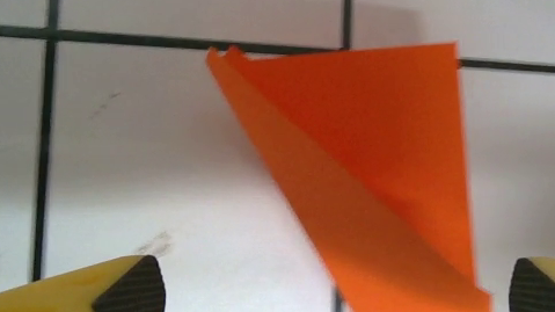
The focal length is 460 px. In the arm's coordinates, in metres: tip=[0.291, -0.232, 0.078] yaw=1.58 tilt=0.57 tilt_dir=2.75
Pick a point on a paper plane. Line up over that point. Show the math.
Paper plane: at (367, 166)
Spot straight below the gripper: (286, 219)
Gap right in the picture ~ 0.028 m
Gap up in the picture ~ 0.019 m
Picture right, in the arm's axes = (cos(yaw), sin(yaw)) = (cos(1.58), sin(1.58)) = (-0.009, 1.000)
Picture up, in the arm's axes = (-sin(yaw), cos(yaw)) = (-1.000, -0.009)
Move = gap right * picture right + gap up * picture up = 0.028 * (-0.009, 1.000) + 0.019 * (-1.000, -0.009) = (-0.019, 0.028) m
Goal = tip + move = (0.291, -0.232) + (-0.019, 0.028) = (0.272, -0.204) m
Distance to move = sqrt((-0.019)**2 + 0.028**2) = 0.034 m
Lined up before moving (within 0.02 m)? 0.034 >= 0.02, so no
